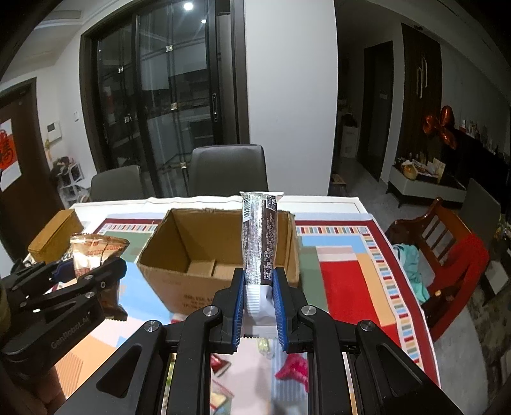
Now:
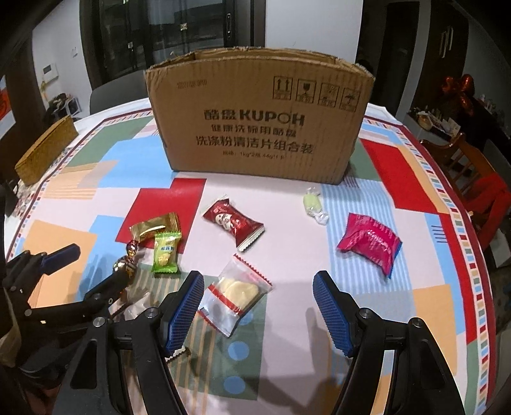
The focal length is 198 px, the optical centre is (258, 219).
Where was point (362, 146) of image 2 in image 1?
[320, 271]
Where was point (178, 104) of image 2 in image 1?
[165, 287]
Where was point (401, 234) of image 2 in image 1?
hidden
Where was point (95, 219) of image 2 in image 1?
[118, 338]
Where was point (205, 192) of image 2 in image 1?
hidden
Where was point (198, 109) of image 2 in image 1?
[180, 292]
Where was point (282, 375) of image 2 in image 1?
out of view
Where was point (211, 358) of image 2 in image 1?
out of view
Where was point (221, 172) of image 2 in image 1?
hidden
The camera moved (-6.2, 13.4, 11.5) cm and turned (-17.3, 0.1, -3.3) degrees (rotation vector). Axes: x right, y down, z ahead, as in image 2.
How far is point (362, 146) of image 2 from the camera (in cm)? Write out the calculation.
Same point in image 1: (320, 271)
Lens distortion: too large to triangulate
Depth ≈ 31.4 cm
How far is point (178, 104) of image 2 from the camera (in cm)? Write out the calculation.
Same point in image 1: (165, 287)
Lens distortion: too large to triangulate
Depth ≈ 17.0 cm
